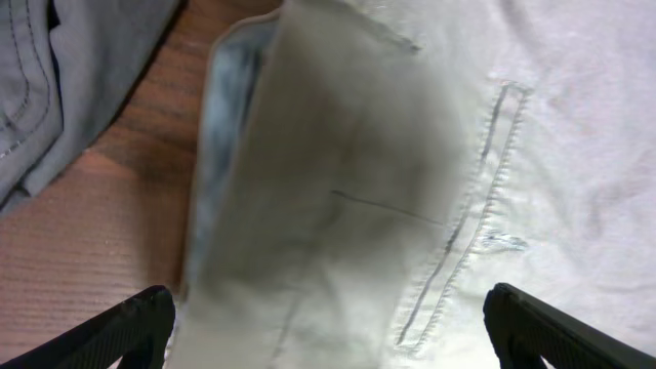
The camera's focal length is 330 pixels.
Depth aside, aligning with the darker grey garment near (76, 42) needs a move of 92 millimetres left and 66 millimetres up.
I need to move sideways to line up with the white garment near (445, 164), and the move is 68 millimetres right.
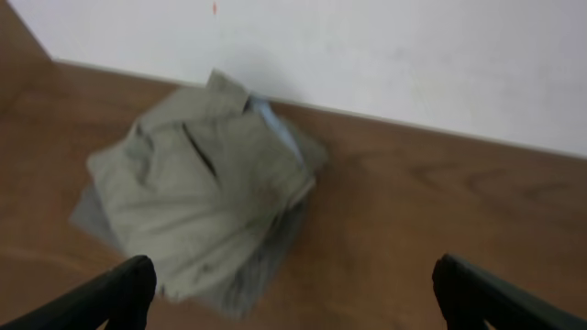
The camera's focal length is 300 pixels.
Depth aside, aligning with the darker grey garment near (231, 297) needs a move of 79 millimetres left and 232 millimetres down.
